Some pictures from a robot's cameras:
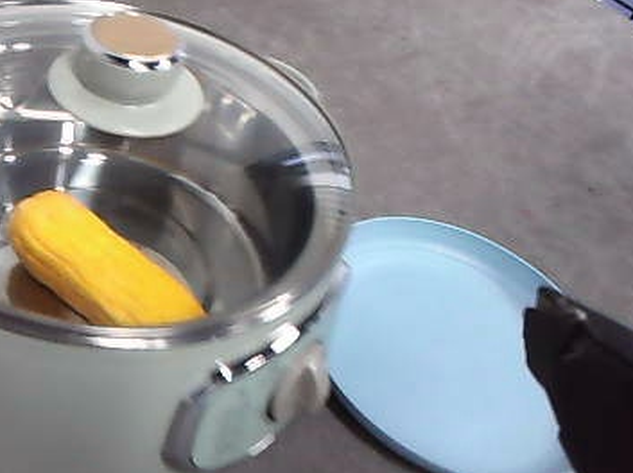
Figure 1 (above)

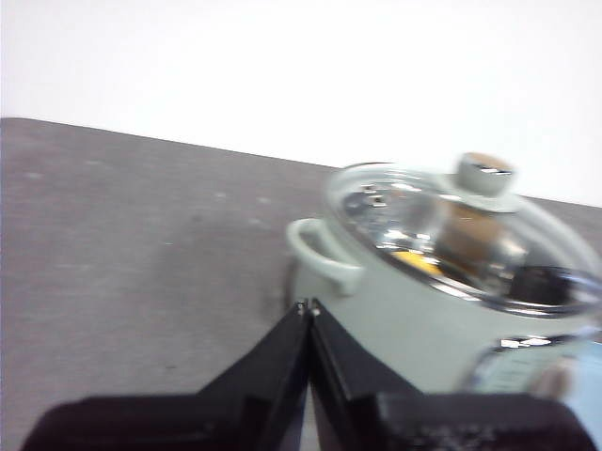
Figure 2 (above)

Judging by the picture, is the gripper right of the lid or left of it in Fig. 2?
left

